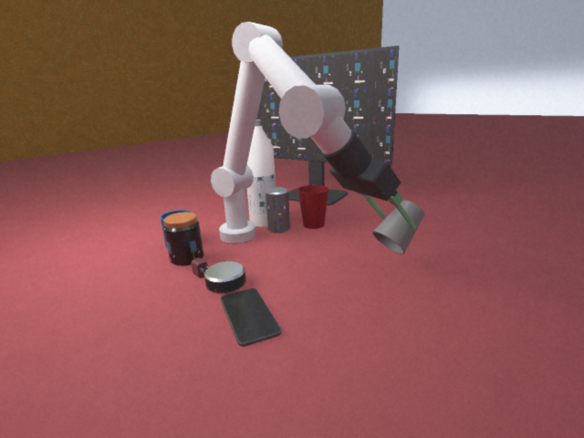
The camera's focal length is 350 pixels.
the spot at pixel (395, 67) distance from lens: 104.1 centimeters
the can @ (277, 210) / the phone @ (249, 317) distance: 40.9 centimeters
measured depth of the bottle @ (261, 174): 100.4 centimeters
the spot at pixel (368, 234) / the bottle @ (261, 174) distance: 34.9 centimeters
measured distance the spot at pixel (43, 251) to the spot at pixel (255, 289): 66.0 centimeters
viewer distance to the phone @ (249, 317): 62.1 centimeters
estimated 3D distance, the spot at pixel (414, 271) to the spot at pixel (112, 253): 76.6 centimeters
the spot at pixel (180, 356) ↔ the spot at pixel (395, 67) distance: 96.7 centimeters
